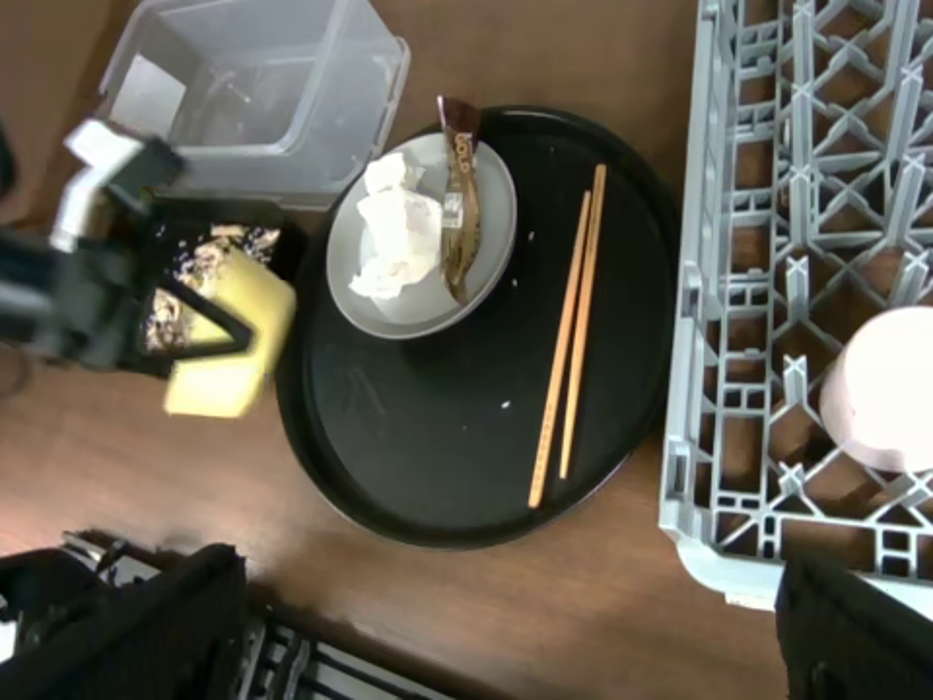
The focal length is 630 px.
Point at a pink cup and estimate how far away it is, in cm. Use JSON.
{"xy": [908, 385], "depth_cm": 27.5}
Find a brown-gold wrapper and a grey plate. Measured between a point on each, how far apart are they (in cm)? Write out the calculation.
Brown-gold wrapper: pixel (457, 185), depth ~ 51.7 cm
Grey plate: pixel (498, 230), depth ~ 49.9 cm
Difference in the image plane ~ 5.2 cm
Depth difference = 51.7 - 49.9 = 1.8 cm
Distance = sqrt(difference in the image plane**2 + depth difference**2) = sqrt(5.2**2 + 1.8**2) = 5.5 cm
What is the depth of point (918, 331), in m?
0.278
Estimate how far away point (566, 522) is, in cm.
43.4
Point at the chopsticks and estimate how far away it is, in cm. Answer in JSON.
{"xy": [564, 333], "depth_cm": 46.5}
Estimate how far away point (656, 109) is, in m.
0.496
